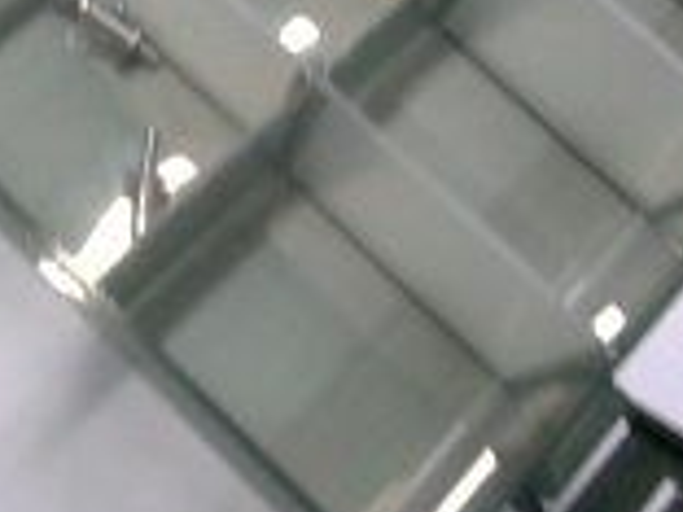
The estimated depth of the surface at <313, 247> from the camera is 19 cm.
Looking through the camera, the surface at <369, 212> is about 17 cm away.
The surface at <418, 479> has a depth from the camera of 18 cm.
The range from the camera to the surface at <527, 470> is 15 cm.
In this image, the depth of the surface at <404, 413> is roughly 18 cm.
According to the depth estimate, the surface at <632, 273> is 20 cm from the camera.
